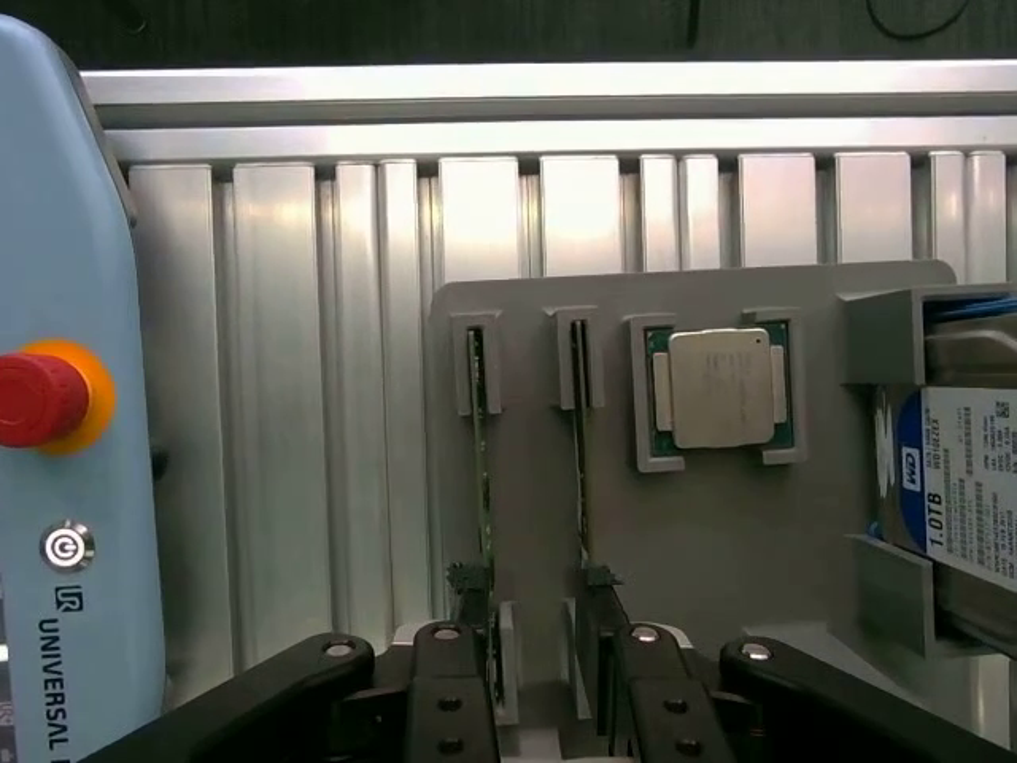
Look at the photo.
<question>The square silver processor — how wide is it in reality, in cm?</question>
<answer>3.8 cm</answer>
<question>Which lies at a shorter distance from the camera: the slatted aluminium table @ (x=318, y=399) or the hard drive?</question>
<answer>The hard drive</answer>
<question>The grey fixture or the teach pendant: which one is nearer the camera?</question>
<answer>The teach pendant</answer>
